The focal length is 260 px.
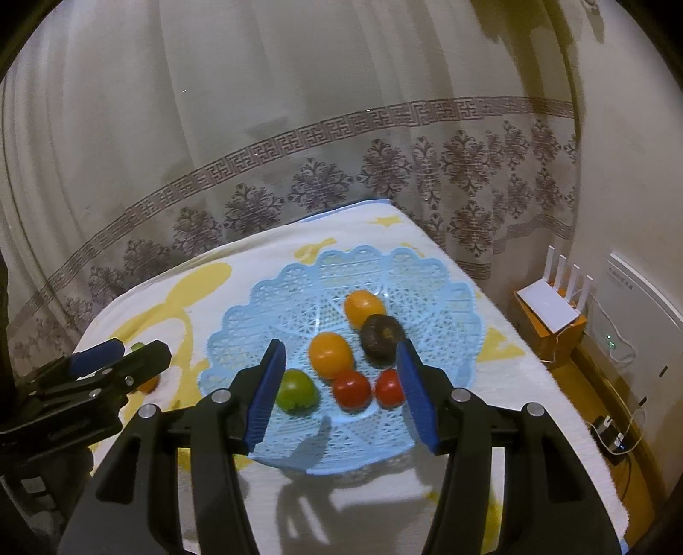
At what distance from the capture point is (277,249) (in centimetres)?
43.5

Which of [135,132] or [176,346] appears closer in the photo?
[176,346]

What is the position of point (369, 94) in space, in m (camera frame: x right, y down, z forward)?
(0.063, -0.387, 0.448)

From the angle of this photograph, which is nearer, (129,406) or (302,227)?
(129,406)

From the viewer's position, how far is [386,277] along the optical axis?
257 millimetres

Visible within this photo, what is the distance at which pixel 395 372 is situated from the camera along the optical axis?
17.5cm

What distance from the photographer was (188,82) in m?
0.355

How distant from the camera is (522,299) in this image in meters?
0.757

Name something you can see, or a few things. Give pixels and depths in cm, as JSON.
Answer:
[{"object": "dark fruit", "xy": [381, 335], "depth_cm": 20.1}, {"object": "light blue lattice basket", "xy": [239, 316], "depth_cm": 23.8}, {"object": "green tomato", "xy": [296, 389], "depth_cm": 18.0}, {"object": "white router", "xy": [551, 305], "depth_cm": 67.6}]

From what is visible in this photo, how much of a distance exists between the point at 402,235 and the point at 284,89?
0.381m

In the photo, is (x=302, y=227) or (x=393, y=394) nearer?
(x=393, y=394)

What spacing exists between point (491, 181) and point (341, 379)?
0.536m

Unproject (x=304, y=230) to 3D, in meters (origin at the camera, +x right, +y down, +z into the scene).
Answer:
(-0.060, -0.086, 0.446)

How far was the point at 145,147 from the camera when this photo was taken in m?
0.404

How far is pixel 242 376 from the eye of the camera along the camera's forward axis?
89 millimetres

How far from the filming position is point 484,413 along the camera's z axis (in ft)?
0.214

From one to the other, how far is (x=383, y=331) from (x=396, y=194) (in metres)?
0.466

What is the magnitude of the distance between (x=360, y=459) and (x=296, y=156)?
0.539 metres
